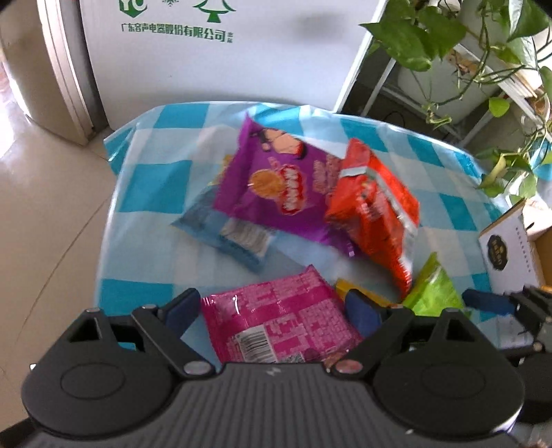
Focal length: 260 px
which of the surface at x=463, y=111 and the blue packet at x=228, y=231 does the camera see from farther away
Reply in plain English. Measured from the camera, the farther of the surface at x=463, y=111 and the blue packet at x=228, y=231 is the surface at x=463, y=111.
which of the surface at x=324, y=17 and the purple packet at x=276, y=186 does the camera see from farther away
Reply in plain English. Measured from the camera, the farther of the surface at x=324, y=17 and the purple packet at x=276, y=186 is the surface at x=324, y=17.
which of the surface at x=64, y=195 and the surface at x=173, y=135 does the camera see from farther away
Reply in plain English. Measured from the camera, the farther of the surface at x=64, y=195 and the surface at x=173, y=135 is the surface at x=64, y=195.
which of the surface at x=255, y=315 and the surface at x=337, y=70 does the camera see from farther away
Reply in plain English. Measured from the camera, the farther of the surface at x=255, y=315 and the surface at x=337, y=70 is the surface at x=337, y=70.
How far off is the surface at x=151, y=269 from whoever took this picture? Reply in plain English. From the lens, the surface at x=151, y=269 is about 6.4 inches away.
